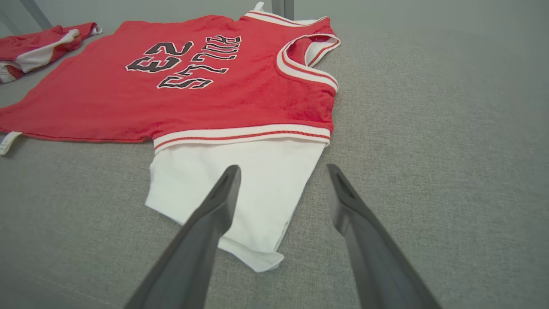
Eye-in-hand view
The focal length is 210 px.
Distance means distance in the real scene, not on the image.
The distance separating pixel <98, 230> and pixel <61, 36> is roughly 0.440 m.
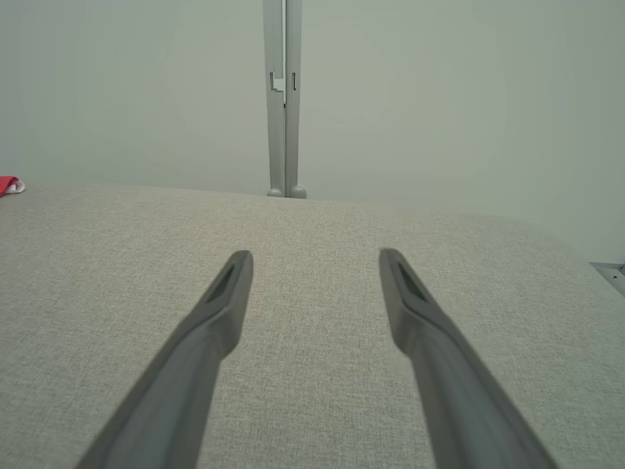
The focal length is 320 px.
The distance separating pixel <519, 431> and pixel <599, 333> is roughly 0.315 m.
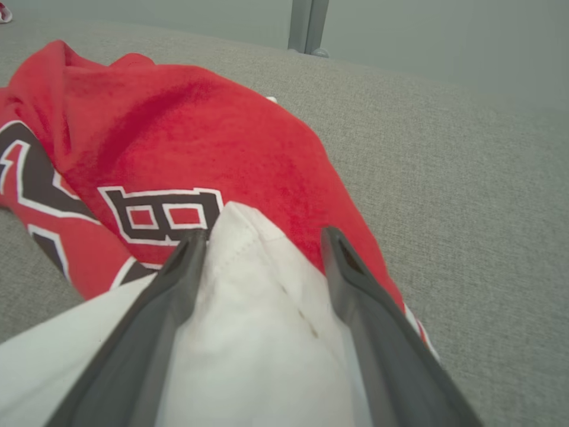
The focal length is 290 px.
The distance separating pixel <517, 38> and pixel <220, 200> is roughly 0.677 m.
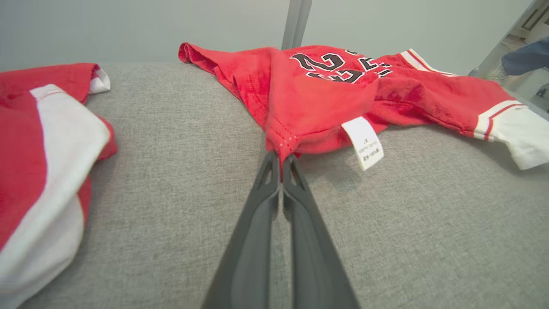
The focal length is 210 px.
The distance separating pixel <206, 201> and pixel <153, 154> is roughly 0.050 m.
